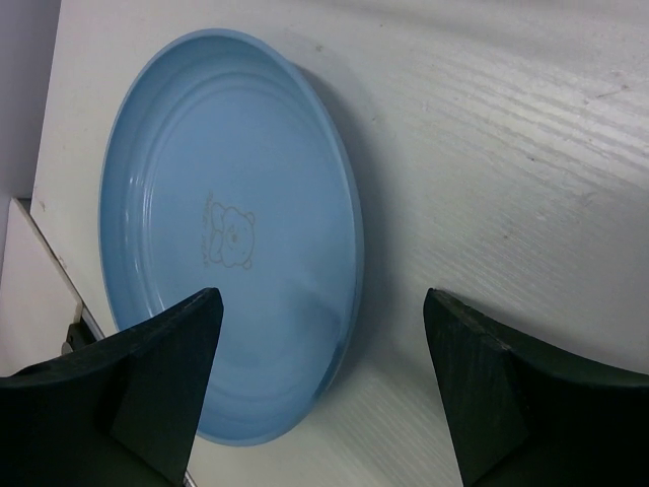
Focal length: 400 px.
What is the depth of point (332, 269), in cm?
17.3
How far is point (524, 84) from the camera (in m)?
0.13
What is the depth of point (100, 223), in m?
0.26
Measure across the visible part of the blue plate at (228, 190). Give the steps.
Actual size ~ 18.9 cm
Edges: (231, 31), (231, 443)
Size in the image = 443 - 31 = 412 px
